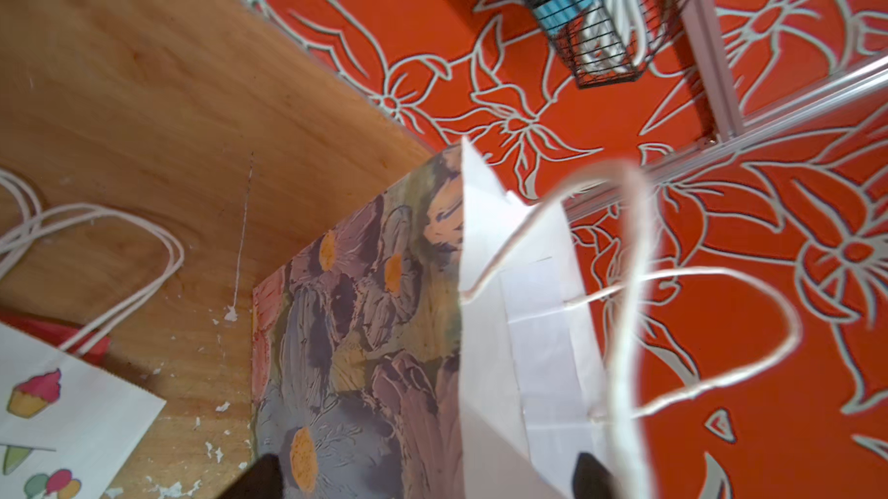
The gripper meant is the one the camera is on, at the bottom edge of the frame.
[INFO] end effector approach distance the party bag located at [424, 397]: 1.7 in.
